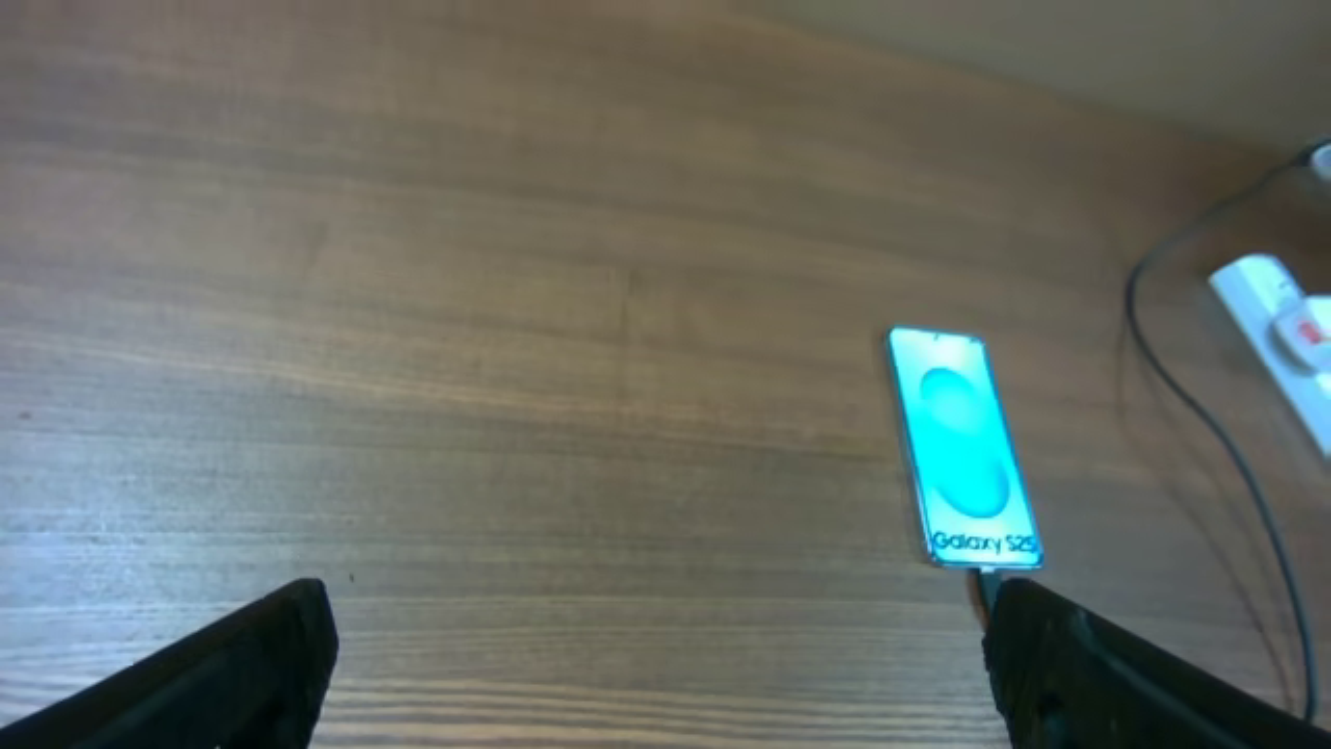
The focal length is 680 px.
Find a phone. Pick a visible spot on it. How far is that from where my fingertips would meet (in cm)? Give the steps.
Where the fingertips would meet: at (660, 614), depth ~ 9.5 cm
Phone: at (978, 519), depth ~ 36.7 cm
Ahead = object depth - fingertip depth = 36.7 - 9.5 = 27.2 cm
Right of the fingertips ~ 17.1 cm
Down from the fingertips ~ 4.4 cm
Total distance = sqrt(ahead**2 + right**2 + down**2) = sqrt(27.2**2 + 17.1**2 + 4.4**2) = 32.4 cm
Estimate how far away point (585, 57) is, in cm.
47.9
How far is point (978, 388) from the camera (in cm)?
41.2
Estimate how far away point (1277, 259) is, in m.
0.599
